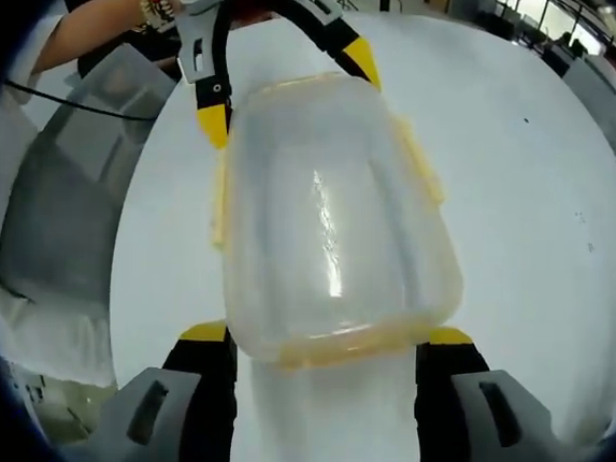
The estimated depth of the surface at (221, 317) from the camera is 6.4 inches.
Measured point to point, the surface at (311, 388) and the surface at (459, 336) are 4.3 inches apart.
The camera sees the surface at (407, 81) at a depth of 9.3 inches.
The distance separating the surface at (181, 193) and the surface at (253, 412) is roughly 8.5 inches.
